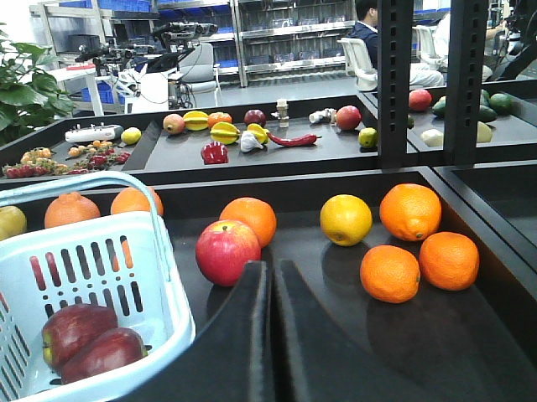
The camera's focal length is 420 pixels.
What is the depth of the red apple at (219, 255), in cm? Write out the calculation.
Actual size ≈ 9.2 cm
Opposite edges: (202, 273), (249, 227)
Size in pixels = √((249 - 202)² + (273 - 227)²) = 66 px
Depth = focal length × actual size / size in pixels = 420 × 9.2 / 66 = 58.5 cm
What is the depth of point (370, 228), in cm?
68.0
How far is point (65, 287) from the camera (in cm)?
50.3
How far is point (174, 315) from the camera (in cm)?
33.7
